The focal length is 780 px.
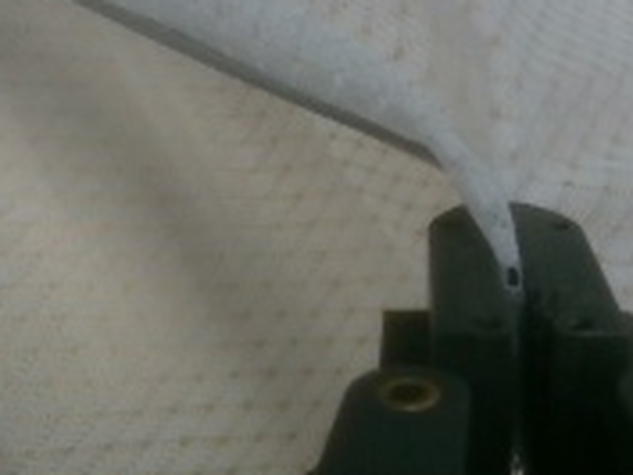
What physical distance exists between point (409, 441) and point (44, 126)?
5.17 inches

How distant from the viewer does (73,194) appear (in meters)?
0.17

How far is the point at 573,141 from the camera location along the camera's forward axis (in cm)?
18.2

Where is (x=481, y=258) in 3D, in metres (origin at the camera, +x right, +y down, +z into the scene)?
(0.020, 0.003, 0.091)

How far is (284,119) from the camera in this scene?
17.7 cm

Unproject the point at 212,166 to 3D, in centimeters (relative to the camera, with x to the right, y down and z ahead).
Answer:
(-2.2, -1.6, 17.3)

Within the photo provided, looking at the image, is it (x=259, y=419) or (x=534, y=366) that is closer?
(x=534, y=366)

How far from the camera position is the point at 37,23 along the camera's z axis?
0.576 feet

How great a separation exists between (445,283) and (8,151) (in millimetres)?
113

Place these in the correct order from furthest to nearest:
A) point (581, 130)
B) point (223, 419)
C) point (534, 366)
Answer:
point (581, 130) > point (223, 419) > point (534, 366)

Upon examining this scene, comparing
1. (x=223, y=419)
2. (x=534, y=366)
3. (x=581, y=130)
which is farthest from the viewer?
(x=581, y=130)

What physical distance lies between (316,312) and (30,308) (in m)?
0.05

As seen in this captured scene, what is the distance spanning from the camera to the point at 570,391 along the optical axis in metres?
0.07

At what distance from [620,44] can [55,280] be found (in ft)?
0.48

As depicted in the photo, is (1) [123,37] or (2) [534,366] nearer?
(2) [534,366]

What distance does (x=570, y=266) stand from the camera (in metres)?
0.09

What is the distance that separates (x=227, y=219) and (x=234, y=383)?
3.5cm

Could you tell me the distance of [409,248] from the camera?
172mm

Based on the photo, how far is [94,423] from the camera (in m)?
0.15

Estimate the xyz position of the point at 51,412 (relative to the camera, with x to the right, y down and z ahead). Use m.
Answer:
(-0.045, 0.031, 0.144)

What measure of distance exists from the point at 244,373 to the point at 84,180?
5.2 centimetres

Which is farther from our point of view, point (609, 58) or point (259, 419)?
point (609, 58)

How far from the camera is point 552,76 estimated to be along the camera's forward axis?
18.7cm
